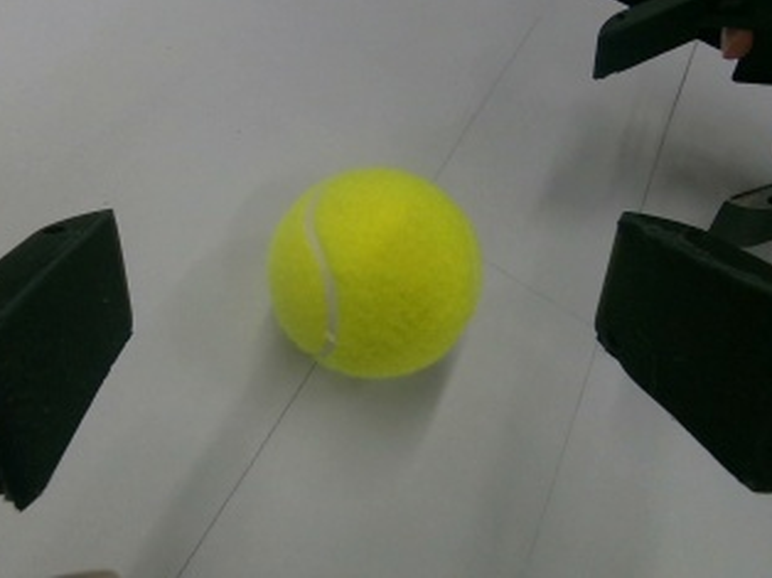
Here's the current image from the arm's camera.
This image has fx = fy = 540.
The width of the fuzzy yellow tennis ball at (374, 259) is 6.2 centimeters.
